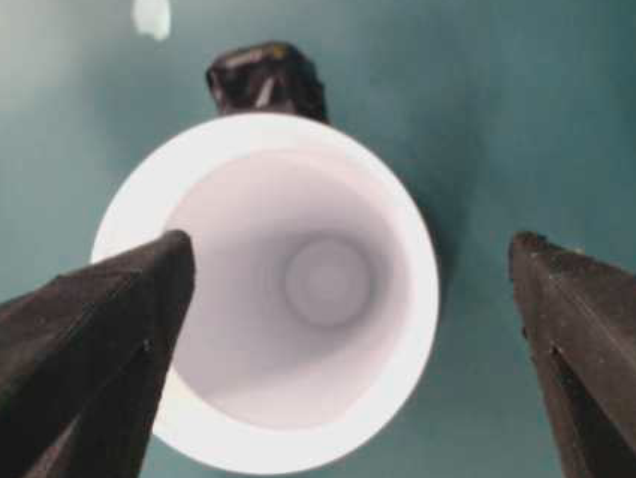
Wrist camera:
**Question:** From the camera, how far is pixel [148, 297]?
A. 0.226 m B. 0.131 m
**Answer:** B

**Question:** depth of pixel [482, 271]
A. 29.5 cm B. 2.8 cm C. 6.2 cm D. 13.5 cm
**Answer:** A

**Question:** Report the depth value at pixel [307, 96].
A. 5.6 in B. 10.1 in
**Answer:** B

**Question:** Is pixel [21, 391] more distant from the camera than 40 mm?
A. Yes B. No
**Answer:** A

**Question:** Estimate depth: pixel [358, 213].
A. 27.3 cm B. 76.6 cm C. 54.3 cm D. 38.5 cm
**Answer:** A

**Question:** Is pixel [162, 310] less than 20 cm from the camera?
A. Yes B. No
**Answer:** A

